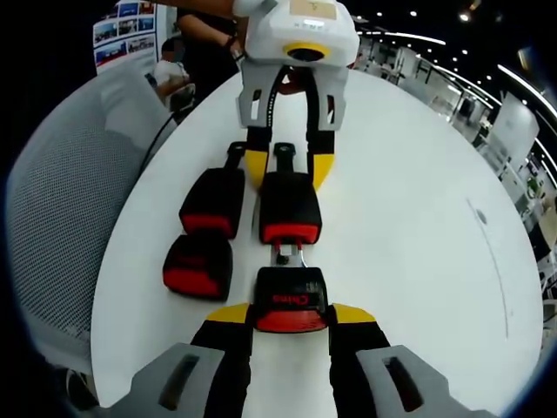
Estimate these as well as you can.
The spot at <224, 158> and the spot at <158, 293>: which one is nearer to the camera? Answer in a sentence.
Between the spot at <158, 293> and the spot at <224, 158>, the nearer to the camera turns out to be the spot at <158, 293>.
Estimate the distance between the camera and the spot at <413, 306>. Answer in inches. Answer in a sentence.
The spot at <413, 306> has a depth from the camera of 5.2 inches.
How much more distant than the spot at <378, 246> is the spot at <402, 185>? Answer in inches. Answer in a sentence.
From the camera, the spot at <402, 185> is more distant than the spot at <378, 246> by 2.4 inches.
